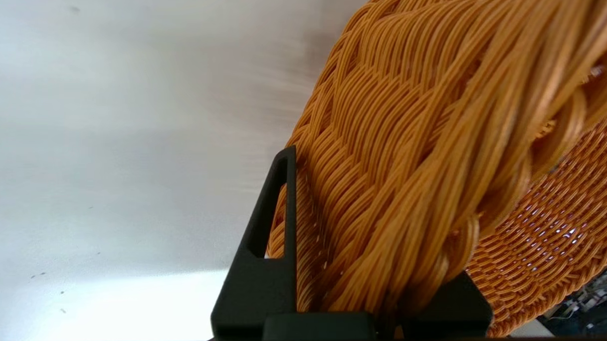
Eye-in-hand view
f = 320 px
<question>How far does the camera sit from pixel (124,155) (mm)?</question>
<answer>I'd estimate 154 mm.</answer>
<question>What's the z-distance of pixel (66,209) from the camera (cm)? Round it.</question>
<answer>16 cm from the camera.</answer>
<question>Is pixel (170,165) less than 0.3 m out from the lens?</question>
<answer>yes</answer>
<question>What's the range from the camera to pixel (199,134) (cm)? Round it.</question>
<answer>Close to 16 cm.</answer>
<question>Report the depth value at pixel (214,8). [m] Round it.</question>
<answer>Around 0.14 m.</answer>
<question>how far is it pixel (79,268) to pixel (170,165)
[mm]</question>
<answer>Roughly 80 mm.</answer>
